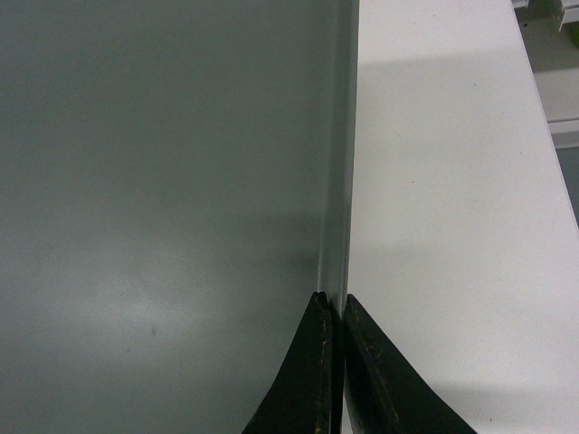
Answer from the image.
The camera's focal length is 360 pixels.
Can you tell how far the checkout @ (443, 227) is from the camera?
Depth: 23.5 cm.
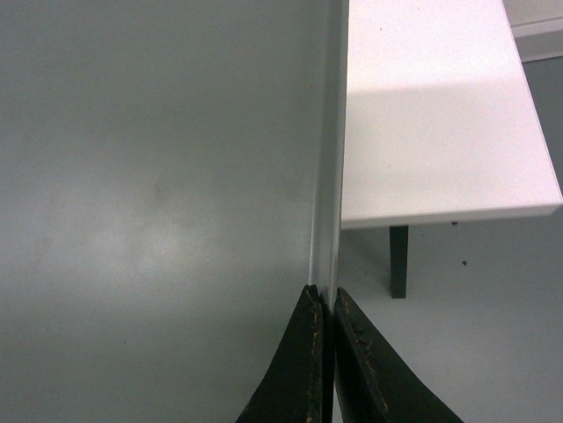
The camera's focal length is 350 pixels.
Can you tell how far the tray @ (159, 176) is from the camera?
Depth: 12.5 cm.
